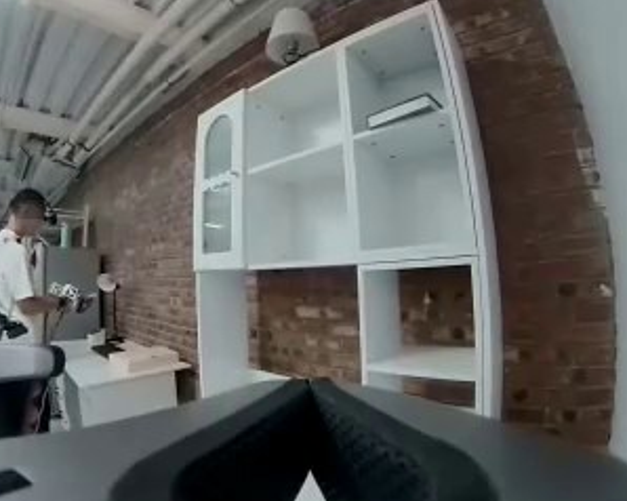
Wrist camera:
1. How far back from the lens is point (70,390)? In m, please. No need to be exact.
It's 1.6 meters away.
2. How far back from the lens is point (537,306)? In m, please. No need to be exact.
It's 0.8 meters away.
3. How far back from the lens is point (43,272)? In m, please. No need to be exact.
It's 2.3 meters away.
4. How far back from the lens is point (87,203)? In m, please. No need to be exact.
It's 3.4 meters away.
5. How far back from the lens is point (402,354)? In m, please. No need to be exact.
It's 0.8 meters away.
